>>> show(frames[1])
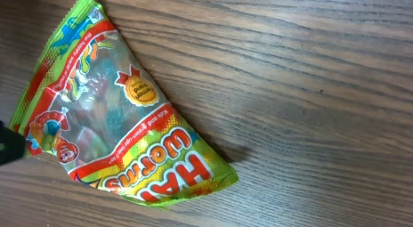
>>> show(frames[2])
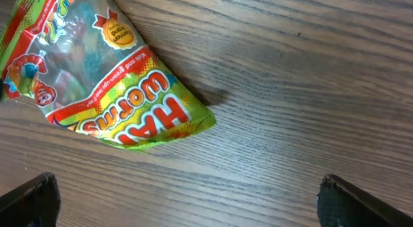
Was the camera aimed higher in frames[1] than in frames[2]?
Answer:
yes
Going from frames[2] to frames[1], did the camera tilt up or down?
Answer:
up
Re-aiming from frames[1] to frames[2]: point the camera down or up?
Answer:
down
